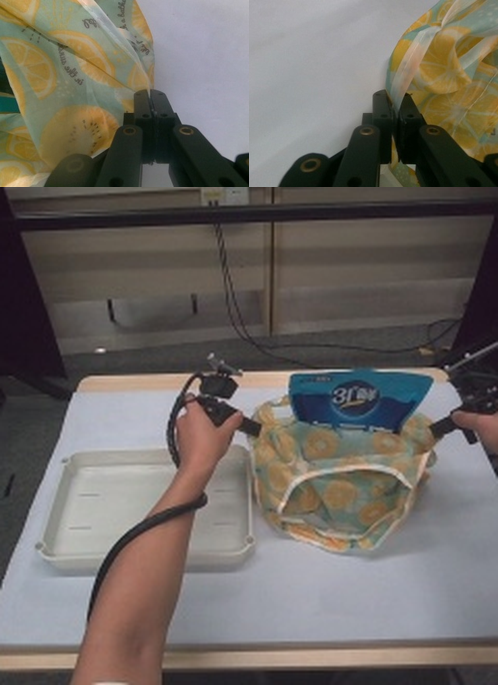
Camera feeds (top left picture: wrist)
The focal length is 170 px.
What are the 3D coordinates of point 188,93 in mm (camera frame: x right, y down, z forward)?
(78, 0, 201)

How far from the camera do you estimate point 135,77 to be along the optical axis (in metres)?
0.15

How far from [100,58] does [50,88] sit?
0.05 meters

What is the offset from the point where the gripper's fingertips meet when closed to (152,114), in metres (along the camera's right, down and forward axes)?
(0.000, 0.003, -0.022)

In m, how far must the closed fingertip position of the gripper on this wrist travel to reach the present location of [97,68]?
0.06

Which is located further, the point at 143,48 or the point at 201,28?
the point at 201,28

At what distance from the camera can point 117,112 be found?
14.7 centimetres

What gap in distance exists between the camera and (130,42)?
15.4cm

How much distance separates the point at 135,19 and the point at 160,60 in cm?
6.7

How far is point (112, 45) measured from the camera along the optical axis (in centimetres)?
14.5

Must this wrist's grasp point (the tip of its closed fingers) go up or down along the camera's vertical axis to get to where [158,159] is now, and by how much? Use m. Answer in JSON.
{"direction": "down", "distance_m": 0.024}

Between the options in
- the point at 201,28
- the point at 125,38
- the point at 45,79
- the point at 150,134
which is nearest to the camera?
the point at 150,134

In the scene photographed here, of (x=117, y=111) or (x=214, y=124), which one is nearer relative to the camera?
(x=117, y=111)

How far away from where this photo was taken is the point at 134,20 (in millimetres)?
164

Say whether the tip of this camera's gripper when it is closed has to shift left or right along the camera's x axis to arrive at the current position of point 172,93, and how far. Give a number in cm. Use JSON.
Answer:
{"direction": "right", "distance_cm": 4.5}

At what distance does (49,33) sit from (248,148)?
23.1 centimetres

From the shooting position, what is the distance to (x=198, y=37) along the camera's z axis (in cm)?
21.0

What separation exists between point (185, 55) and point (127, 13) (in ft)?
0.30

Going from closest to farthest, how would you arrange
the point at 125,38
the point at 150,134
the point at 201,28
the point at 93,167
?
1. the point at 93,167
2. the point at 150,134
3. the point at 125,38
4. the point at 201,28

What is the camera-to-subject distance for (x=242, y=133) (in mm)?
183

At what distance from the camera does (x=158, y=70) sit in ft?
0.69

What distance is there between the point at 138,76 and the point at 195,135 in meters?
0.09

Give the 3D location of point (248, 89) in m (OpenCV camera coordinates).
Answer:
(0.146, -0.005, 0.190)

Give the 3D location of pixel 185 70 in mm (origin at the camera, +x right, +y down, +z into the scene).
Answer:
(76, -29, 206)

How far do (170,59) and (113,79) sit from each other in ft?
0.31

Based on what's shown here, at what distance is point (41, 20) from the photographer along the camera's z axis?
0.14 metres

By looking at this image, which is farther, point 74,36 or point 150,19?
point 150,19
